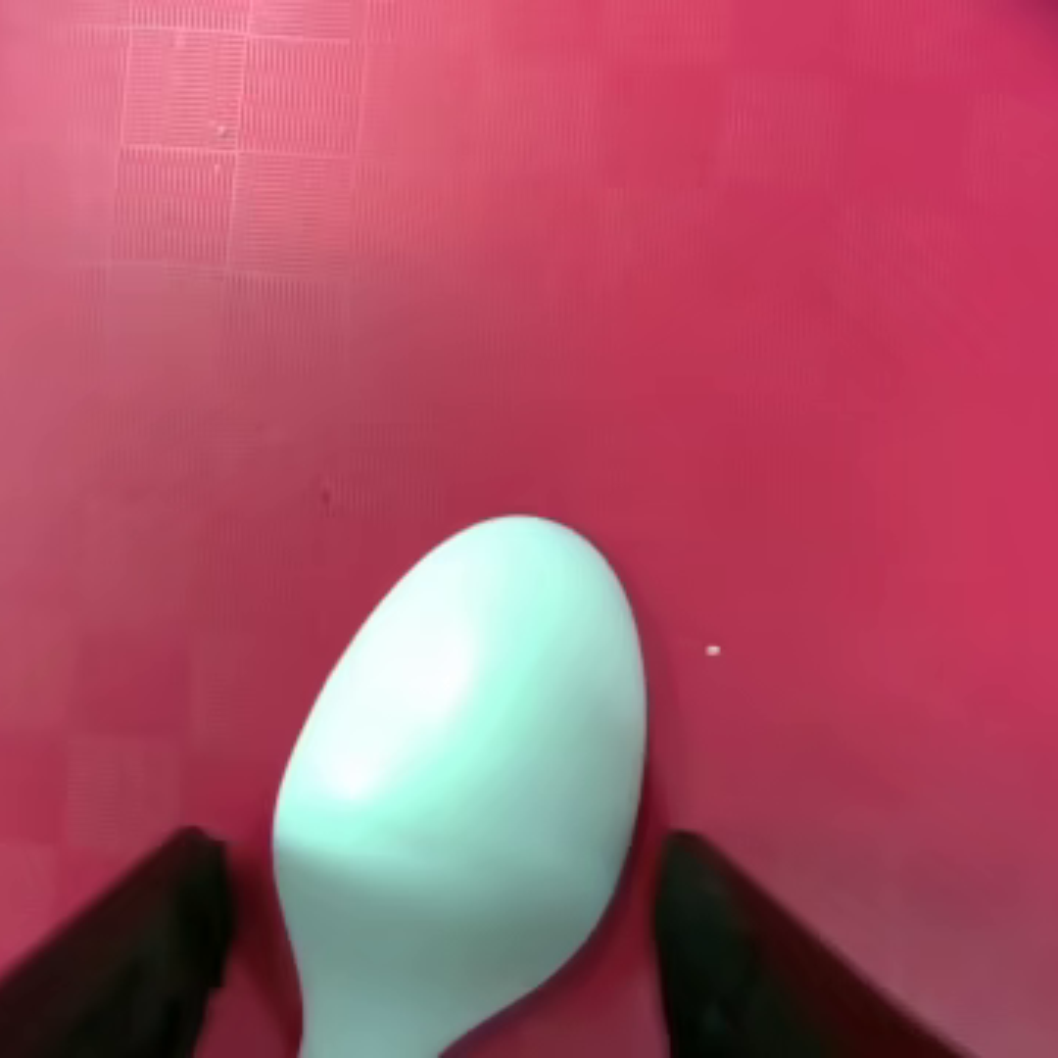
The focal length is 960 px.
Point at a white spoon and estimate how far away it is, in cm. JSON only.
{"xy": [459, 780], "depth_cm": 9.0}
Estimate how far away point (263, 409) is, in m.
0.099
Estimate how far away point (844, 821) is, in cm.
9.7
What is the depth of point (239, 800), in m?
0.099
